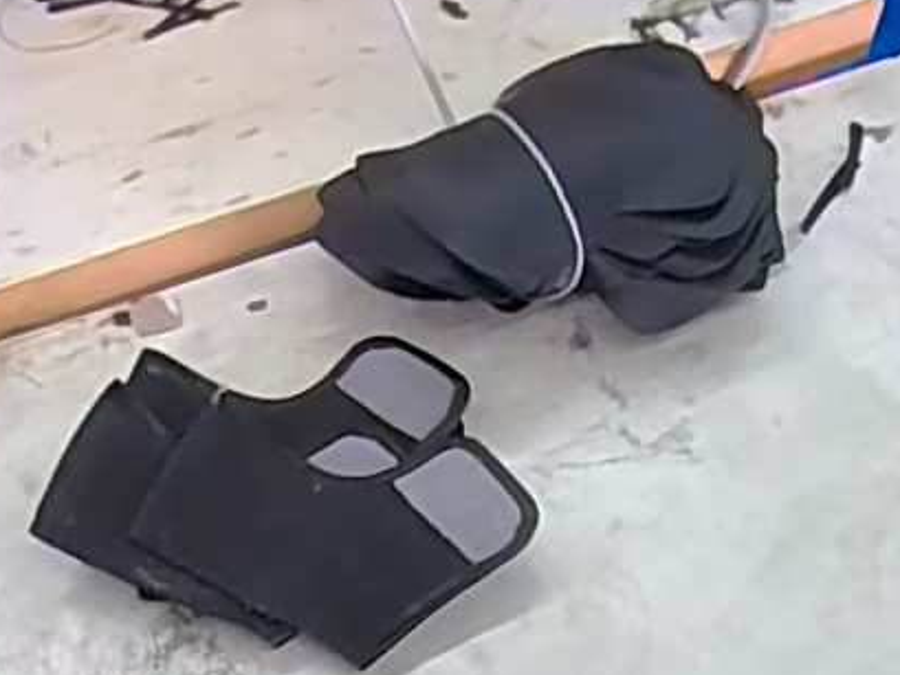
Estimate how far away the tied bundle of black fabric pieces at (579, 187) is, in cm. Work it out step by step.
Endpoints: (359, 279), (746, 90)
Real span ≈ 18.0 cm
Span in pixels = √((746 − 359)² + (279 − 90)²) = 431 px
Focal length ≈ 1240 px
Distance from the camera = focal length × real span ÷ span in pixels = 1240 × 18.0 ÷ 431 = 51.8 cm
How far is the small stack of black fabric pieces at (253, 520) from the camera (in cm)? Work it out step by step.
Endpoints: (33, 517), (539, 517)
Real span ≈ 18.2 cm
Span in pixels = 539 − 33 = 506 px
Distance from the camera = focal length × real span ÷ span in pixels = 1240 × 18.2 ÷ 506 = 44.6 cm
